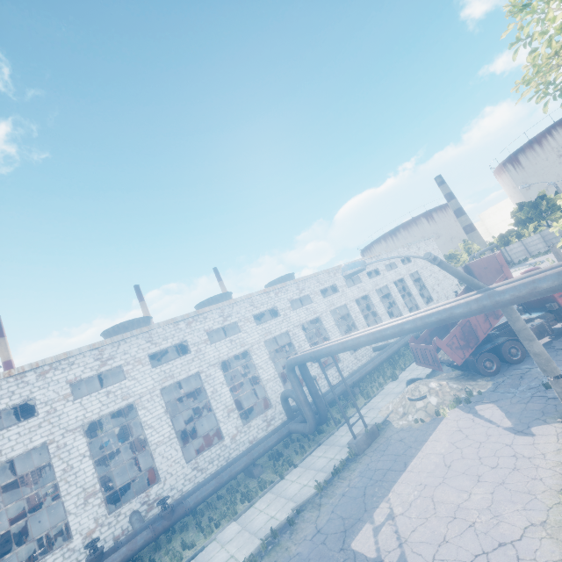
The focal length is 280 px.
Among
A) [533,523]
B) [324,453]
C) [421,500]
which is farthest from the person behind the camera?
[324,453]

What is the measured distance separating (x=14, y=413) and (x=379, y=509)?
112 ft

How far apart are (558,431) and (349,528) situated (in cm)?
776

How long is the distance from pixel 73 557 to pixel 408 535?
17003 millimetres

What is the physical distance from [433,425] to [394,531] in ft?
19.8

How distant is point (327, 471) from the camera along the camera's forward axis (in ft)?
44.2

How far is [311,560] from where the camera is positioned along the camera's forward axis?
29.3ft

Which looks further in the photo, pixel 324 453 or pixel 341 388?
pixel 341 388

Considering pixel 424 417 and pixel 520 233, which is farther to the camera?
pixel 520 233

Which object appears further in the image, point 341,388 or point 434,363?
point 341,388

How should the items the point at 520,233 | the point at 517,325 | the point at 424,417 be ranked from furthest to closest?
1. the point at 520,233
2. the point at 424,417
3. the point at 517,325

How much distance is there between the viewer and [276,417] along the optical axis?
22.7 metres

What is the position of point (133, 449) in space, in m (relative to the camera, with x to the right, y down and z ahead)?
(-16.63, 19.01, 31.77)

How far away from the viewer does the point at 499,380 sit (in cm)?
1435

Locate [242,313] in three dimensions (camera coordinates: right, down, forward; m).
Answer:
(-3.37, 2.91, 24.81)

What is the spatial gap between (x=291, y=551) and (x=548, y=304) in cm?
1812

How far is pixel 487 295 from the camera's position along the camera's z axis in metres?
8.19

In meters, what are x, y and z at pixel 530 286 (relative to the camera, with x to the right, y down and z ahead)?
(6.54, 0.15, 7.36)

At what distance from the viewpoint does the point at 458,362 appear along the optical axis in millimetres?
15047

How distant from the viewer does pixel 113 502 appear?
18734 millimetres

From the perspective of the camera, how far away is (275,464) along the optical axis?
649 inches

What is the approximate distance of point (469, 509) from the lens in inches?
321

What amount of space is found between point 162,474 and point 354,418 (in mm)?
12560
